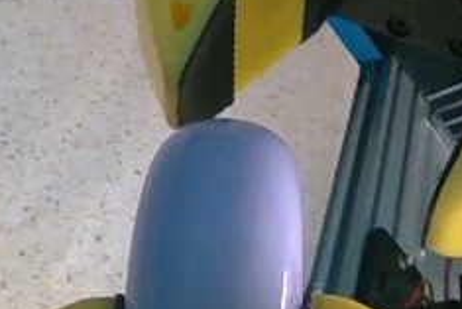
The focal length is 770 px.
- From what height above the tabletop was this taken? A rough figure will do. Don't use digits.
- two hundred eighty-eight millimetres
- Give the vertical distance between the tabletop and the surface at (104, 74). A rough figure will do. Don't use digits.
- zero millimetres
